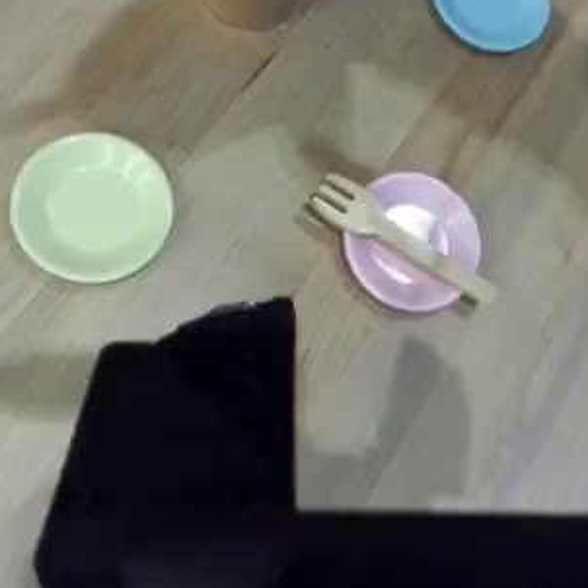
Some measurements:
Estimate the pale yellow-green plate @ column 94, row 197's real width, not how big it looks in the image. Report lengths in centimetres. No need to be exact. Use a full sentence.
In reality, the pale yellow-green plate @ column 94, row 197 is 8 centimetres wide.
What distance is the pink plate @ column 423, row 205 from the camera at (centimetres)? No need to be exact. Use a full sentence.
The pink plate @ column 423, row 205 lies at roughly 40 centimetres from the camera.
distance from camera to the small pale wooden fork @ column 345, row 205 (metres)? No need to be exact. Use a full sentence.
In camera coordinates, the small pale wooden fork @ column 345, row 205 has a depth of 0.38 metres.
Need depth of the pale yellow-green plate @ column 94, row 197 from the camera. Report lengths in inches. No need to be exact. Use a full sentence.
From where the picture was taken, the pale yellow-green plate @ column 94, row 197 is about 14 inches away.
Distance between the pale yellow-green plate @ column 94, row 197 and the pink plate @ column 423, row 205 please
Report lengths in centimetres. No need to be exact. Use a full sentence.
Taking depth into account, the pale yellow-green plate @ column 94, row 197 and the pink plate @ column 423, row 205 are 18 centimetres apart.
